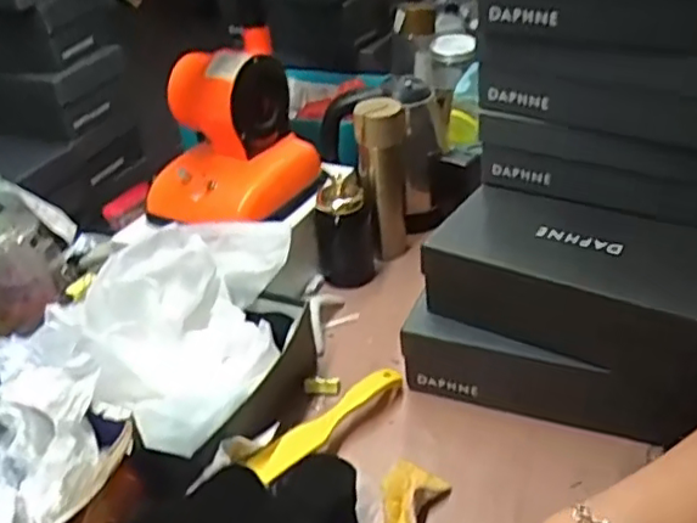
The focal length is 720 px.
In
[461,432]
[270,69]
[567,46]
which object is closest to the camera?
[567,46]

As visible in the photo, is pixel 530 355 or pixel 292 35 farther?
pixel 292 35

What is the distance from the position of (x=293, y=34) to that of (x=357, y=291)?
1.660 feet

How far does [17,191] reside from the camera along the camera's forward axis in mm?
884

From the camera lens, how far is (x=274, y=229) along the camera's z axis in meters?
0.884

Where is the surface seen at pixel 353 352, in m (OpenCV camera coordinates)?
(0.007, 0.117, 0.932)

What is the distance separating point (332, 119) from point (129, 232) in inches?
13.31

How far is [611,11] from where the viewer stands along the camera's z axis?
75.1 cm

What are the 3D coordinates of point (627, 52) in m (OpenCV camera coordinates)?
(0.264, -0.198, 0.667)

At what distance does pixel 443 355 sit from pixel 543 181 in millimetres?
230

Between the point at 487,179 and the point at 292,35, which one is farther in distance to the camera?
the point at 292,35

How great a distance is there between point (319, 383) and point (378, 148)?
327 mm

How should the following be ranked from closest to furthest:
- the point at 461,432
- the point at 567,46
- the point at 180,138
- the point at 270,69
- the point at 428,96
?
the point at 567,46, the point at 461,432, the point at 270,69, the point at 428,96, the point at 180,138

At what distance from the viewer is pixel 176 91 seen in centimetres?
97.4

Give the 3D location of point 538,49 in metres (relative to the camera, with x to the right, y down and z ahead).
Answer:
(0.195, -0.218, 0.728)

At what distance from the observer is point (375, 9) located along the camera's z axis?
1.295m

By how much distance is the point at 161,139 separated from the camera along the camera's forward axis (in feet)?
4.059

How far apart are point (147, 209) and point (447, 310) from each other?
17.85 inches

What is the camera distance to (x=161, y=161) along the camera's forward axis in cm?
125.8

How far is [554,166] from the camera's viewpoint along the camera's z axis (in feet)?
2.613

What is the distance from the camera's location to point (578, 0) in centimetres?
73.7

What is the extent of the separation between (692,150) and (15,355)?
2.246ft

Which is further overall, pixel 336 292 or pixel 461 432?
pixel 336 292
